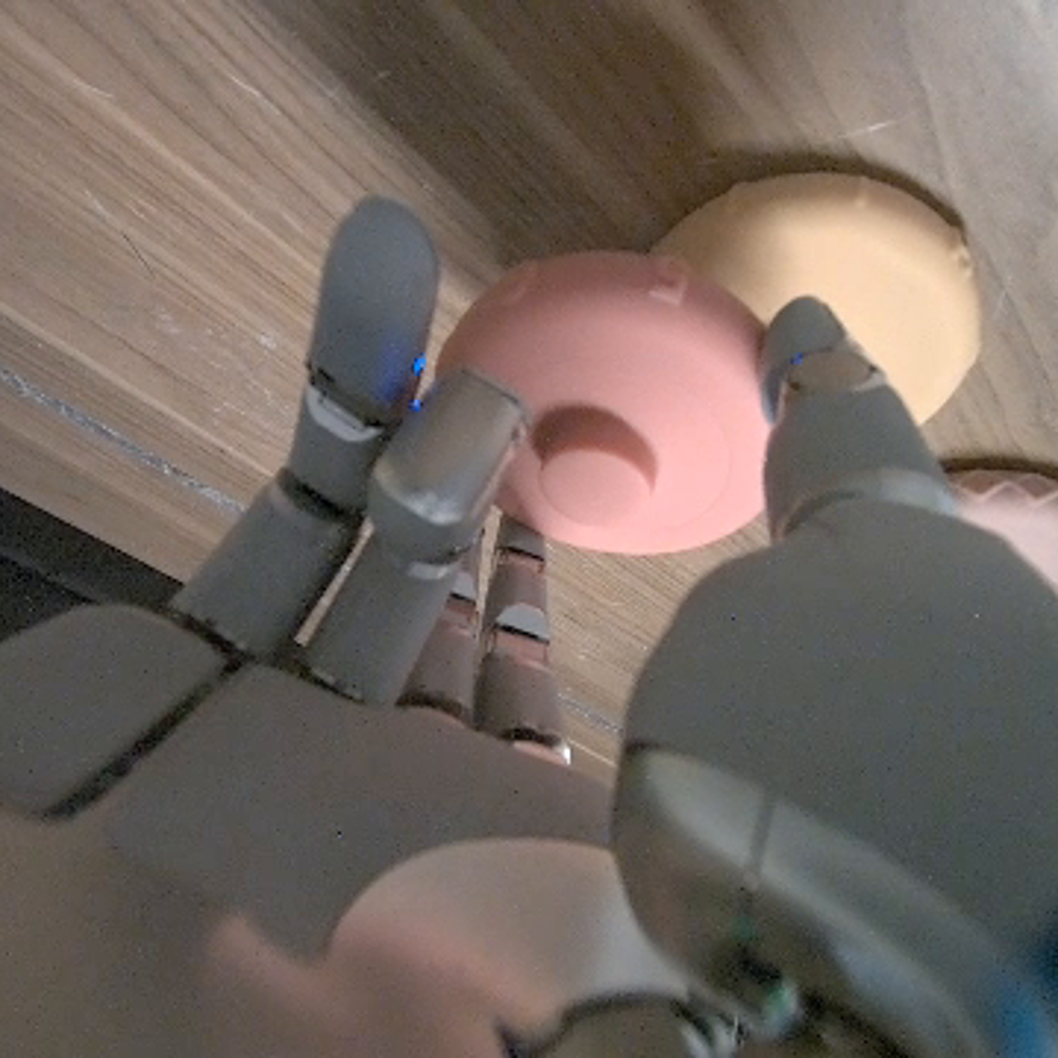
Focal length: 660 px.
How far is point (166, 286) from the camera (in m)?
0.281
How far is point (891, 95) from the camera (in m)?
0.142
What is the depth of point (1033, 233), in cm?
15.6
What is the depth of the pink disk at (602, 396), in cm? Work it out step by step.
Physical size: about 5.8 cm
Opposite edges: (602, 254), (602, 551)
Size in the image = 551 - 254 = 297 px
Depth = focal length * physical size / size in the image = 660 * 5.8 / 297 = 12.9 cm
